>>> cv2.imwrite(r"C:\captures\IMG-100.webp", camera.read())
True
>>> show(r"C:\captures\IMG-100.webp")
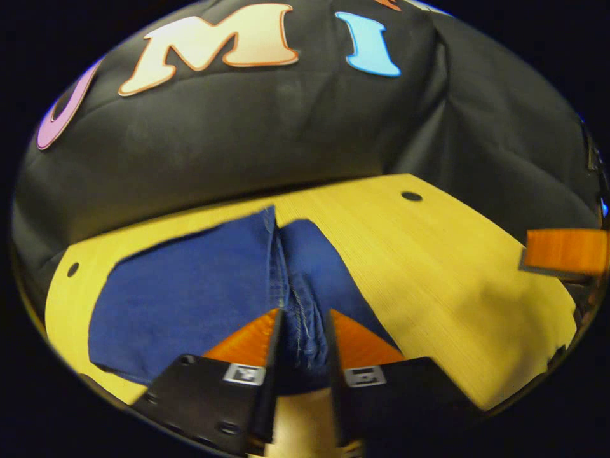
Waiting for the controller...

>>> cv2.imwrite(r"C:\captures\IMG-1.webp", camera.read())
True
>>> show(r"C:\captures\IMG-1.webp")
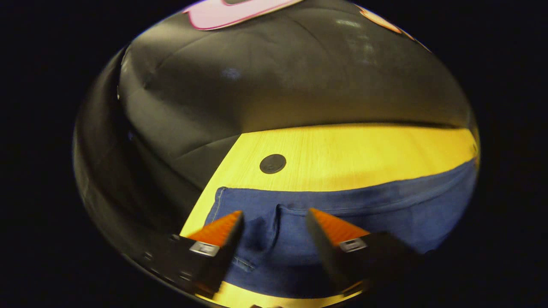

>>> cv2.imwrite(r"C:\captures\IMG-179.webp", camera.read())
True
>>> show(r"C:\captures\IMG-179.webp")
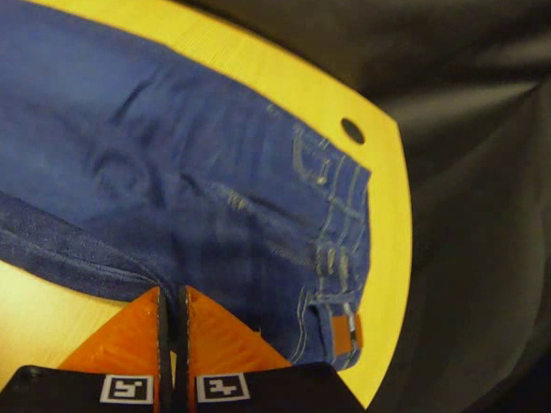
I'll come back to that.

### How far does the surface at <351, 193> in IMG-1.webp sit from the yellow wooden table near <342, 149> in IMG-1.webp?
121mm

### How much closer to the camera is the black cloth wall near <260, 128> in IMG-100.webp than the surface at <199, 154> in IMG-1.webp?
139mm

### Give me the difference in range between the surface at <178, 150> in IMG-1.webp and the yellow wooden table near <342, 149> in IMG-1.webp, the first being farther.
180mm

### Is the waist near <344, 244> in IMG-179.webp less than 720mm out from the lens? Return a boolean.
true

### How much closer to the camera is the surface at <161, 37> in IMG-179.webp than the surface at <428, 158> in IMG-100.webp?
84mm

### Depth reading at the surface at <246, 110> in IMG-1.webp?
313mm

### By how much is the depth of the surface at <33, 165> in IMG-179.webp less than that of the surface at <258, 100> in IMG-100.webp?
94mm

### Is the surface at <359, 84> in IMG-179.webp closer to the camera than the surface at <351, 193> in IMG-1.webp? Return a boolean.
false

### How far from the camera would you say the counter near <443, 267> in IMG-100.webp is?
233mm

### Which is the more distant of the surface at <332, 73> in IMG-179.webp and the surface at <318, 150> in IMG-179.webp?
the surface at <332, 73> in IMG-179.webp

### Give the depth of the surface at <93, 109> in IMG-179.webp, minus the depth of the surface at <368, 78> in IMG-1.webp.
60mm

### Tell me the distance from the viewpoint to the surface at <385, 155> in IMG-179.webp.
516mm

